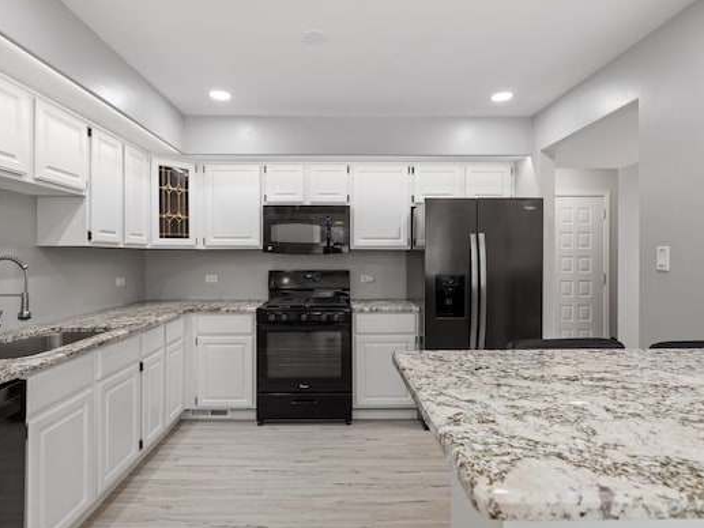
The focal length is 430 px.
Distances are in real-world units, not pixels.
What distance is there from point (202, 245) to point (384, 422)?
216cm

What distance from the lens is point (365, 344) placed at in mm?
3499

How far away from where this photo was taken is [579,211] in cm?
551

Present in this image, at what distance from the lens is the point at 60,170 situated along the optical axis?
2.27m

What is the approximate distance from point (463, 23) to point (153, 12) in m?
1.56

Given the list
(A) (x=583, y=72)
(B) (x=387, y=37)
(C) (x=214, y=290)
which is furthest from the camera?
(C) (x=214, y=290)

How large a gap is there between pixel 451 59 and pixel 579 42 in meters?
0.70

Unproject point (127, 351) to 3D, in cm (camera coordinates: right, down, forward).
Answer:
(-128, 50, 241)

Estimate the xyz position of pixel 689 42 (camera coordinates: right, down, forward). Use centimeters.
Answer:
(162, -107, 206)

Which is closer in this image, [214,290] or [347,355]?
[347,355]

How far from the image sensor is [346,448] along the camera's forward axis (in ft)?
9.83

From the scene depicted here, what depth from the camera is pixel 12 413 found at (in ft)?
4.99

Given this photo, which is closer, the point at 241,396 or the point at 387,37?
the point at 387,37

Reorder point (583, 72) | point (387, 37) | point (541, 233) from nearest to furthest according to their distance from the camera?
1. point (387, 37)
2. point (583, 72)
3. point (541, 233)

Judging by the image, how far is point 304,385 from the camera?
339cm

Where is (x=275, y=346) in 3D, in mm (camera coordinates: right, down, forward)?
(-609, 654, 3390)

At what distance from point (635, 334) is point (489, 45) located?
14.1 feet

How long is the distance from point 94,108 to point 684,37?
313 centimetres

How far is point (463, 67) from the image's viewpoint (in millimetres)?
2681

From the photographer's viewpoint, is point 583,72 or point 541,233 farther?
point 541,233

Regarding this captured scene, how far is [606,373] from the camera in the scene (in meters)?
1.16

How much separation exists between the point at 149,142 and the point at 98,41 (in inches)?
37.2

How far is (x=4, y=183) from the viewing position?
2.11 m
